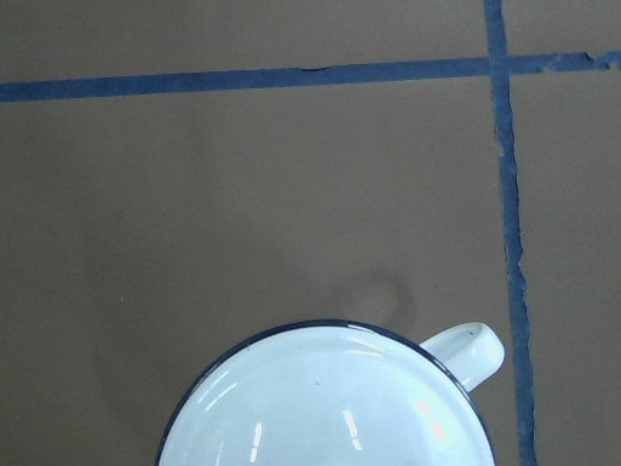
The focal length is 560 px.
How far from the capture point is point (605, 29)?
0.30m

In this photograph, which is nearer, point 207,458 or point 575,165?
point 207,458

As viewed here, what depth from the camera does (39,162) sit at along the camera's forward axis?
281 millimetres

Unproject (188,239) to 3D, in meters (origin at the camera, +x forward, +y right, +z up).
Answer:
(0.282, -0.062, -0.003)

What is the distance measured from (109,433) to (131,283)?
0.246 feet

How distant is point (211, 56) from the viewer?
0.29m

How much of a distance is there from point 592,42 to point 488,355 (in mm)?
182

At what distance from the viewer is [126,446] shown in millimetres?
272

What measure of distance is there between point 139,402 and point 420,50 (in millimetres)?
228

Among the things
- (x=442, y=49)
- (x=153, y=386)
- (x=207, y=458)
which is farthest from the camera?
(x=442, y=49)

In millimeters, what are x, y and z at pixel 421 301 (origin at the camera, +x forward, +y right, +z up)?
(285, 56, -35)

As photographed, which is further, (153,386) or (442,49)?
(442,49)

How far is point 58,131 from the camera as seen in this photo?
0.927 ft

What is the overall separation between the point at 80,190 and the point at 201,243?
67 millimetres

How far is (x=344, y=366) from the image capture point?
0.18 metres

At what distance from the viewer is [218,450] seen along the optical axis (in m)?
0.18

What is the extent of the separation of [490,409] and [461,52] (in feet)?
0.60

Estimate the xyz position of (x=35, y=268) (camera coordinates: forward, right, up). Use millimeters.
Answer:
(277, -137, -18)

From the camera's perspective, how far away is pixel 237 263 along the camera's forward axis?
0.925 ft

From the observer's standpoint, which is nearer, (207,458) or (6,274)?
(207,458)

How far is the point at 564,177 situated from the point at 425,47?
9.8 centimetres

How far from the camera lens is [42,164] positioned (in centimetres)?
28.1

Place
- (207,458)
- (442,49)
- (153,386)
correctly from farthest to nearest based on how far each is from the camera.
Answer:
(442,49)
(153,386)
(207,458)
